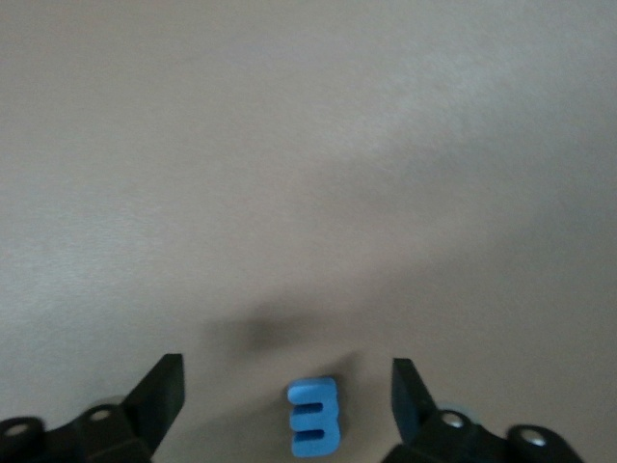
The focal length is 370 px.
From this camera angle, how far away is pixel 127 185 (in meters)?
0.175

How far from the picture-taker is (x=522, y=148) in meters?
0.183

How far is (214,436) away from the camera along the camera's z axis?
0.185 metres

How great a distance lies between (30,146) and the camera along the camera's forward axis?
0.171 m

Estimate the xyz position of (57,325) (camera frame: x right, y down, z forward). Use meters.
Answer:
(-0.122, 0.043, 0.177)

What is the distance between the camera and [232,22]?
0.172m

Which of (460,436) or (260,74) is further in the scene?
(260,74)

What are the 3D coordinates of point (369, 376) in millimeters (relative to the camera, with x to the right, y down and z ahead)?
(29, 71, 187)

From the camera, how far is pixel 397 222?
182 millimetres

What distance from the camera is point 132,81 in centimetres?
17.2

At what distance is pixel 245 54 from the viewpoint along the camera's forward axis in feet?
0.570

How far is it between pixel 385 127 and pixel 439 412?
0.125 m

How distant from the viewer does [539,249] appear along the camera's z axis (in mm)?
187

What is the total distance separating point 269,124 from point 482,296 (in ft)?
0.442

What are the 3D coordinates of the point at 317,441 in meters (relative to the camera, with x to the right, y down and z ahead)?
(0.003, 0.099, 0.178)

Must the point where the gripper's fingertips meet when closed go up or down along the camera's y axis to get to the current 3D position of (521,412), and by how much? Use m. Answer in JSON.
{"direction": "down", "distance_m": 0.029}

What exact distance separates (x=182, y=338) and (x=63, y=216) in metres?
0.080

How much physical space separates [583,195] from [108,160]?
23.3 cm

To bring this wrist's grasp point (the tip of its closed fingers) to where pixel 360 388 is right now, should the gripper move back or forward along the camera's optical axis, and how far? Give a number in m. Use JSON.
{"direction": "forward", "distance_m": 0.022}

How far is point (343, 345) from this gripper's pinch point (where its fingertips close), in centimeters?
3.4

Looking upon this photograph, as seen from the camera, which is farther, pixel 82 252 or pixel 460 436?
pixel 82 252

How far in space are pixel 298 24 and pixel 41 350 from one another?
197 mm

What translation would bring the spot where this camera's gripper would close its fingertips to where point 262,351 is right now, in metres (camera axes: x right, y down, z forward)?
(-0.014, -0.005, 0.019)

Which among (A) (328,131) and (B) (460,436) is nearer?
(B) (460,436)

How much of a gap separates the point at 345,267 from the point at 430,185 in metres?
0.058
